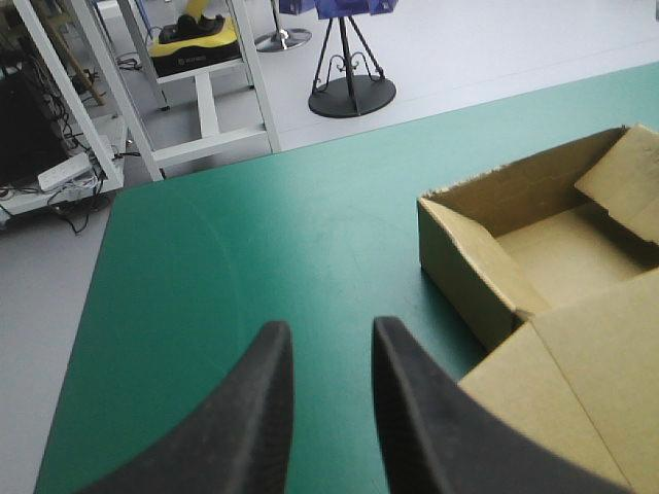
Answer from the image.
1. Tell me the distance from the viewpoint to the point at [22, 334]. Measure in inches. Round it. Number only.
74
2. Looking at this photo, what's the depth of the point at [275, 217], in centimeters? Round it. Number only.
73
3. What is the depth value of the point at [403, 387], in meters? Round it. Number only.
0.08
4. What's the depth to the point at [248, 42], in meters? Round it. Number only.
2.13
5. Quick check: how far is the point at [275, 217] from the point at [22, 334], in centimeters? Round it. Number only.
161
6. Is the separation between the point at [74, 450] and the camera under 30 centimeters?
No.
